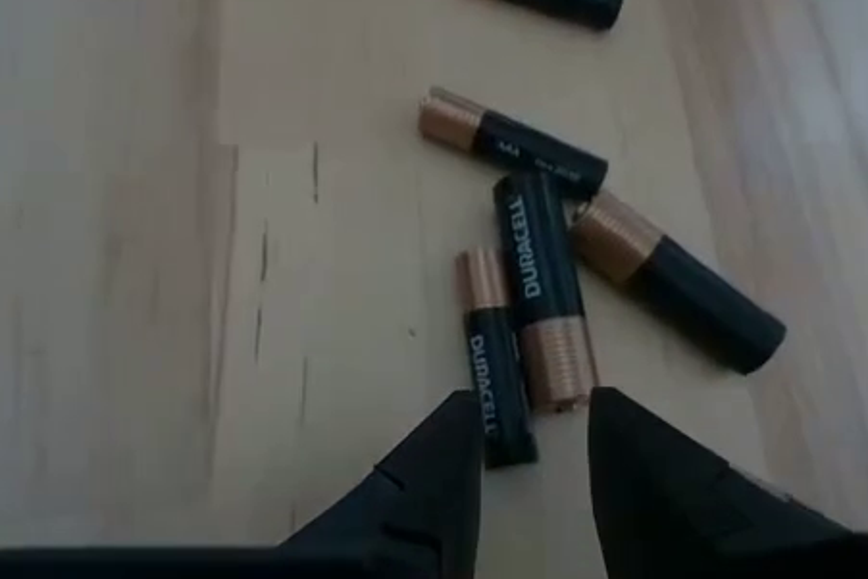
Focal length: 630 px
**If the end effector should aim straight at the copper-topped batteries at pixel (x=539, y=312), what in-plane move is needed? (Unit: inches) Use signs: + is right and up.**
[+0.2, +0.5]

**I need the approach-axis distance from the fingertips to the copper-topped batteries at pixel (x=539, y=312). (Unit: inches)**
0.6

